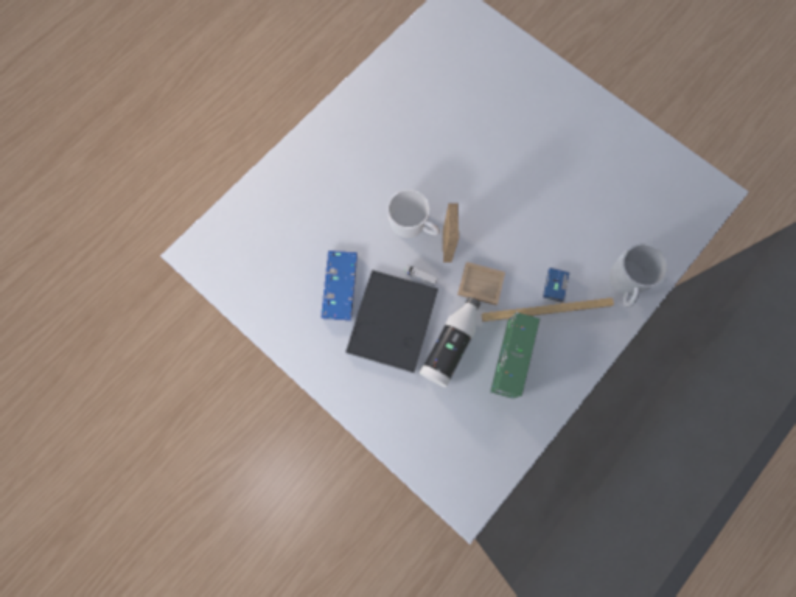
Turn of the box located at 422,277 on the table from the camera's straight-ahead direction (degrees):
64 deg
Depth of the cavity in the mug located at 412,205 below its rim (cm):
7 cm
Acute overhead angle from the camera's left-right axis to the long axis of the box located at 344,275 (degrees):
86 deg
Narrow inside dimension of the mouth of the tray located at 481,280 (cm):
6 cm
